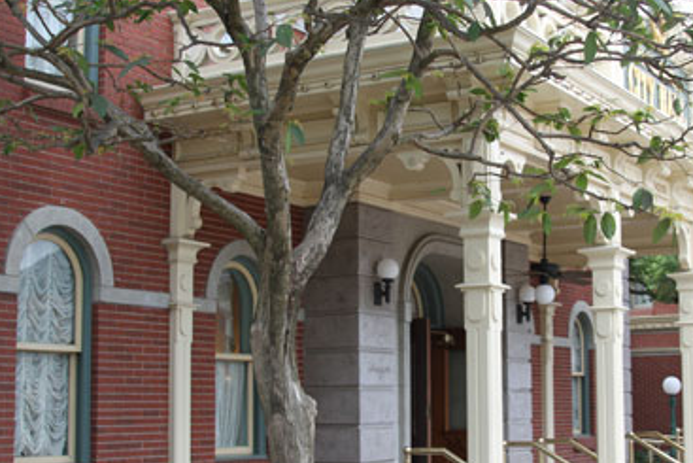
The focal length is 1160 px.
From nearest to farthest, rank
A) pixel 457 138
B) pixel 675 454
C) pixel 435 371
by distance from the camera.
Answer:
1. pixel 457 138
2. pixel 435 371
3. pixel 675 454

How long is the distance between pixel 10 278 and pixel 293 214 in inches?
161

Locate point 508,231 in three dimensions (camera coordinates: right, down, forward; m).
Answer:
(2.27, 0.00, 16.11)

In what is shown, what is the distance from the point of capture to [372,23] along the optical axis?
7582 mm

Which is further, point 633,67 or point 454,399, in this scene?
point 454,399

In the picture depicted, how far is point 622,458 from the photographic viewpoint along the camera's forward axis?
11.4m

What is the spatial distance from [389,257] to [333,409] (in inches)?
74.3

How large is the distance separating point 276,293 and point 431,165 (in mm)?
5075

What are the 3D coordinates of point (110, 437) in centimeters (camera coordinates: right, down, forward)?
(-211, 184, 1052)

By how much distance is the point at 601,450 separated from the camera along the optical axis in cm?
1133

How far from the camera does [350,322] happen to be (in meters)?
12.7

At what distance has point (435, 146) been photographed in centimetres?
972

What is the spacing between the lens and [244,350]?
12.4m

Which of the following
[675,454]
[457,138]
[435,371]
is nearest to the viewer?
[457,138]

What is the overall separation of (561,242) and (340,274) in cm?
563

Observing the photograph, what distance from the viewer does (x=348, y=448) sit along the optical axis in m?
12.5

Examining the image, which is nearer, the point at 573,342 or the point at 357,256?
the point at 357,256

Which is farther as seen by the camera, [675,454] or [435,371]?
[675,454]

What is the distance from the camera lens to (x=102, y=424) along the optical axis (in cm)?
1047

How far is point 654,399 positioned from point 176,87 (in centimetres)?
2305

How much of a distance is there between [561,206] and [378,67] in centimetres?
528

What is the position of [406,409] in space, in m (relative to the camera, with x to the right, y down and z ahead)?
(0.70, 2.06, 13.40)

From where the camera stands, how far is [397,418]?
13.2m
